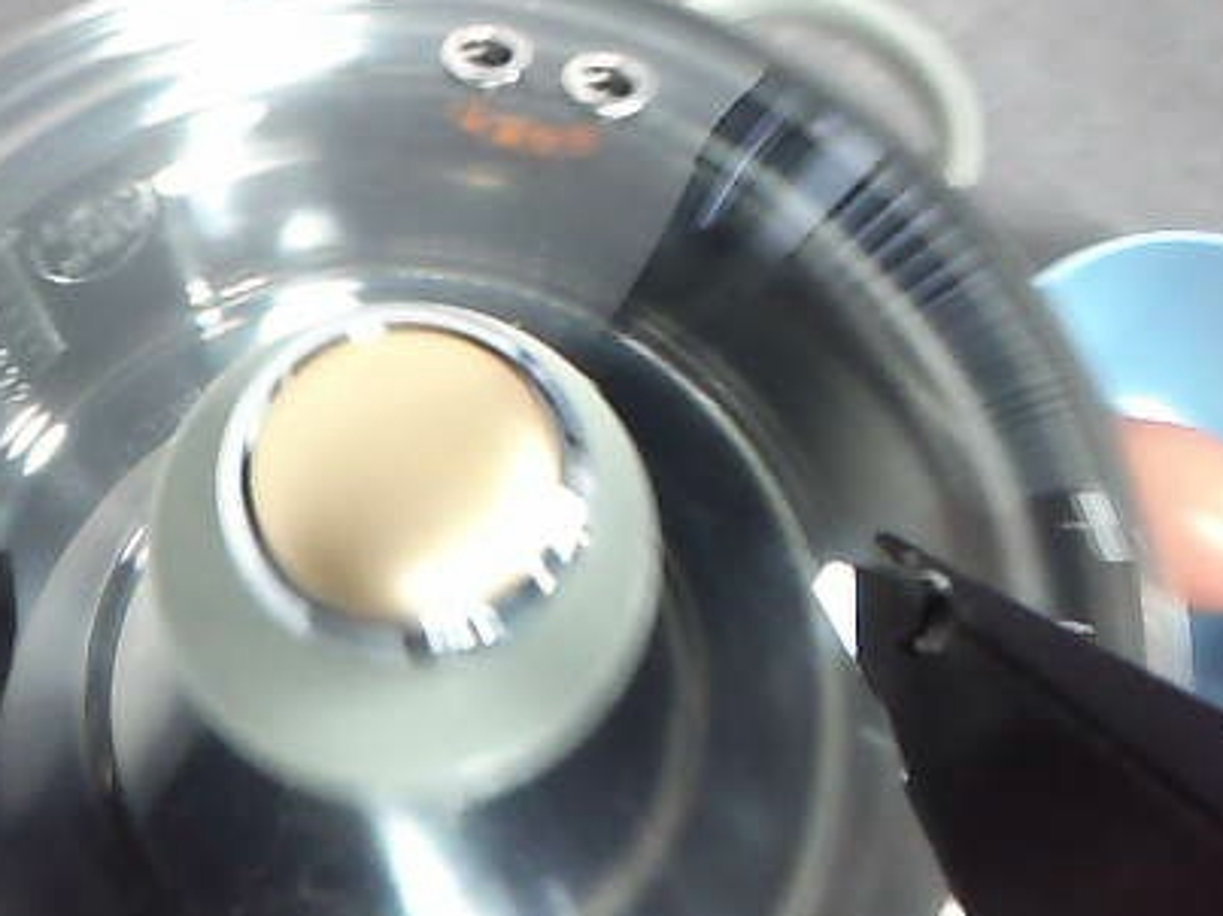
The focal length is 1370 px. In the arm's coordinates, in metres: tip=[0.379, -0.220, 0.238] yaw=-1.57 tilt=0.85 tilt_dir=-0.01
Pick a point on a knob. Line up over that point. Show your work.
Knob: pixel (405, 535)
Spot straight below the gripper: (441, 671)
Error right in the picture ~ -0.004 m
Error up in the picture ~ 0.014 m
Picture right, in the arm's axes = (cos(yaw), sin(yaw)) = (cos(-1.57), sin(-1.57)) = (0.001, -1.000)
Picture up, in the arm's axes = (-sin(yaw), cos(yaw)) = (1.000, 0.001)
Move = error right * picture right + error up * picture up = -0.004 * (0.001, -1.000) + 0.014 * (1.000, 0.001) = (0.014, 0.004) m
New position = tip + move = (0.379, -0.220) + (0.014, 0.004) = (0.393, -0.216) m
Distance to move = sqrt(0.014**2 + 0.004**2) = 0.015 m
Already lined up (within 0.02 m)? 0.015 < 0.02, so yes
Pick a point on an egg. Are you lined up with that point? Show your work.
Egg: pixel (1218, 517)
Spot straight below the gripper: (441, 671)
Error right in the picture ~ 0.183 m
Error up in the picture ~ 0.070 m
Picture right, in the arm's axes = (cos(yaw), sin(yaw)) = (cos(-1.57), sin(-1.57)) = (0.001, -1.000)
Picture up, in the arm's axes = (-sin(yaw), cos(yaw)) = (1.000, 0.001)
Move = error right * picture right + error up * picture up = 0.183 * (0.001, -1.000) + 0.070 * (1.000, 0.001) = (0.070, -0.183) m
New position = tip + move = (0.379, -0.220) + (0.070, -0.183) = (0.449, -0.403) m
Distance to move = sqrt(0.070**2 + (-0.183)**2) = 0.196 m
Lined up (within 0.02 m)? 0.196 >= 0.02, so no
